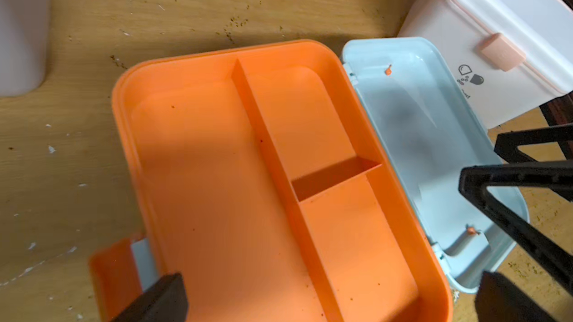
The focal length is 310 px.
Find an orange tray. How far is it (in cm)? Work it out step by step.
Position in the image: (280, 216)
Endpoints: (154, 256), (401, 186)
Size in pixels = sqrt((401 - 154)**2 + (256 - 186)**2) = 257 px
True size ~ 15.6 cm
Depth = focal length * true size / size in pixels = 310 * 15.6 / 257 = 18.8 cm
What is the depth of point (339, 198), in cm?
22.1
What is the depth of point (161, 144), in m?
0.185
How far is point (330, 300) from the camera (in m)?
0.183
